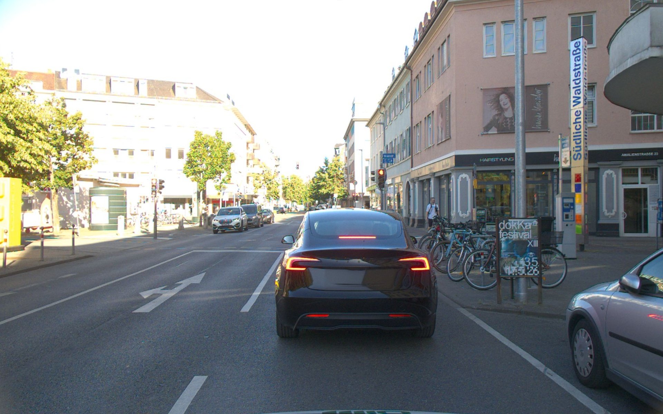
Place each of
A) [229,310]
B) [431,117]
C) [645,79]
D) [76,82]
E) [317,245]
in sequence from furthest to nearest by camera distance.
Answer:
[76,82] → [431,117] → [645,79] → [229,310] → [317,245]

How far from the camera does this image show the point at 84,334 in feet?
22.0

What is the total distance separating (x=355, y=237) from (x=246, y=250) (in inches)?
529

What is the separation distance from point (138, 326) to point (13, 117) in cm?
1590

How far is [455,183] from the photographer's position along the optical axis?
27.4 meters

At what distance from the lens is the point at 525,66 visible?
8.58 metres

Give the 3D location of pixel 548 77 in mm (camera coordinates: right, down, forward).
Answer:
(9903, -5654, 26104)

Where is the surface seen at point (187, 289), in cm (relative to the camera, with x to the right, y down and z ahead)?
(-273, 150, 1017)

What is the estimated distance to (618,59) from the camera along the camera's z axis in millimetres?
10408

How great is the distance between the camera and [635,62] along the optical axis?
9219 mm

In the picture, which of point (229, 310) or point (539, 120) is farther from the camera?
point (539, 120)

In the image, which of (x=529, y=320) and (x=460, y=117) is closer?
(x=529, y=320)

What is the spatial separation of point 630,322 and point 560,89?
24.0 m

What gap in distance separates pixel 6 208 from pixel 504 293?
1738cm

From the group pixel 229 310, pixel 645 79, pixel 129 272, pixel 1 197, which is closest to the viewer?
pixel 229 310

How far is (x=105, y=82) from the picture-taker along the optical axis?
259 ft

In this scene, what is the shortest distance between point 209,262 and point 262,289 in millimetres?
5547

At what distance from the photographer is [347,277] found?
5741 mm

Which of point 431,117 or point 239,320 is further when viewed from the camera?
point 431,117

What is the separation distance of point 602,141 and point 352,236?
22.8 m

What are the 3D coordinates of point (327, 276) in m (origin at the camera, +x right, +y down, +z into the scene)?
(-0.10, 0.71, 5.69)

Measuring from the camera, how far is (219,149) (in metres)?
44.5

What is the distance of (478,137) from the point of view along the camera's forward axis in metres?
27.1
